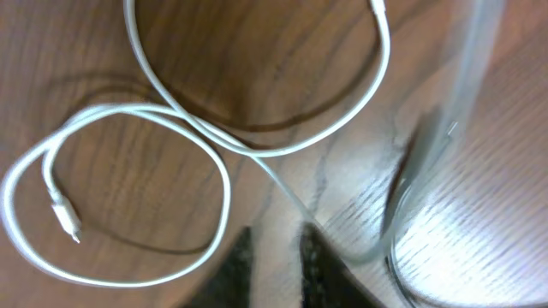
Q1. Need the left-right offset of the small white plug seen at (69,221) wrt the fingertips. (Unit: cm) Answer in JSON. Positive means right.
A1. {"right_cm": -11.5}

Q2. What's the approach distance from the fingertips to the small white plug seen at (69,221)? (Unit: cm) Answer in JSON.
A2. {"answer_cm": 5.4}

